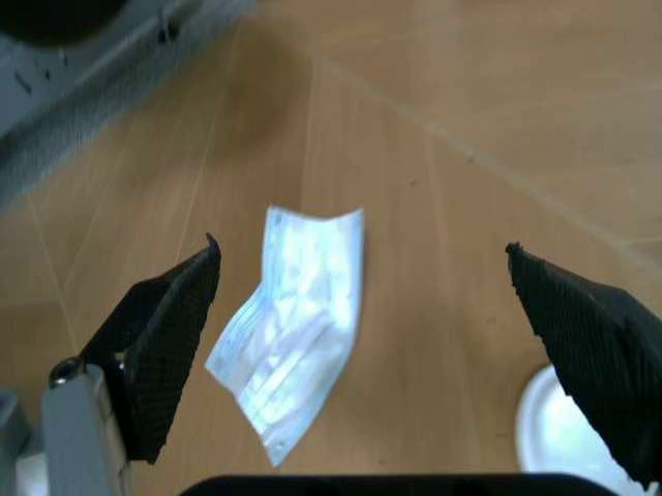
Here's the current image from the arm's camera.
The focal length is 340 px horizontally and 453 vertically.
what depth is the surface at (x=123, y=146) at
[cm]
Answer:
Somewhere near 49.1 centimetres.
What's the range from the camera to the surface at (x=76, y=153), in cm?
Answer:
Approximately 51.2 centimetres.
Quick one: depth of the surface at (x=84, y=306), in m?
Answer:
About 0.373 metres.
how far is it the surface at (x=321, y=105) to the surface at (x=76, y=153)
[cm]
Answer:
About 39.3 centimetres.
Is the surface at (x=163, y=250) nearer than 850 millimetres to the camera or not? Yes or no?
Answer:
Yes
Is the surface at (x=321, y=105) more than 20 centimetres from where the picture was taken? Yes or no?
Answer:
Yes
